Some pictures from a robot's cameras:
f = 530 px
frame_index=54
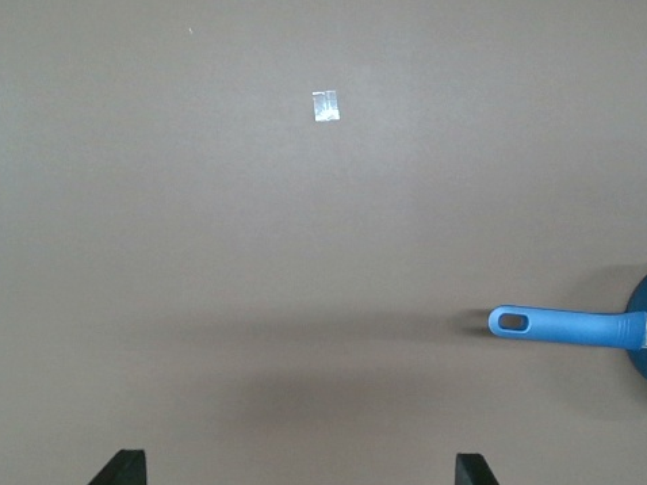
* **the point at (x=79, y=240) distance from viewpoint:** 576mm
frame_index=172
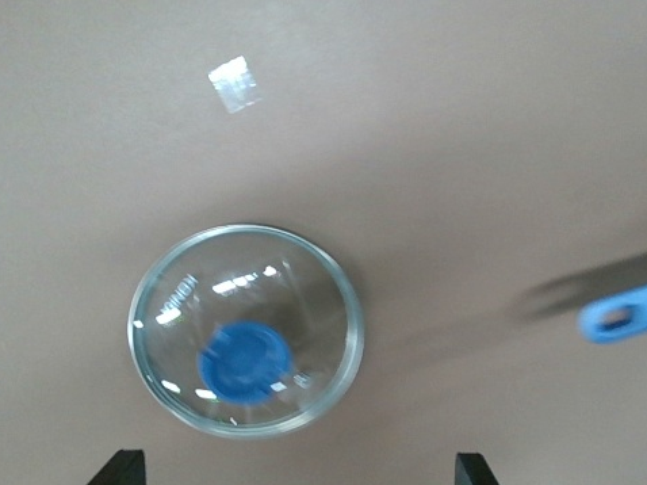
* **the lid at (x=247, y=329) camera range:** 371mm
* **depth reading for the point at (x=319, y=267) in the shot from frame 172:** 397mm
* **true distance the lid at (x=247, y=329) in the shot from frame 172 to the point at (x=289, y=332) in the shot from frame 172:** 46mm
